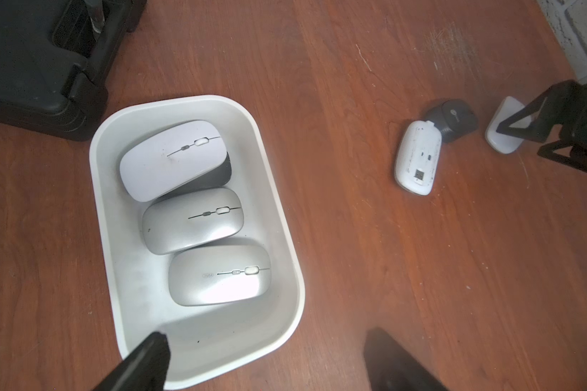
Question: Planning a pinch grasp: is the white storage box at column 100, row 189 narrower than the 200mm finger gap?
Answer: yep

Question: Let me know the length of the white storage box at column 100, row 189. (Unit: mm) Answer in a sentence.
Answer: It comes to about 249mm.

Question: Kindly provide the distance between the white mouse at column 504, row 143 and the flat black case at column 6, row 48. (Unit: mm) Tell me briefly.
Answer: Around 665mm.

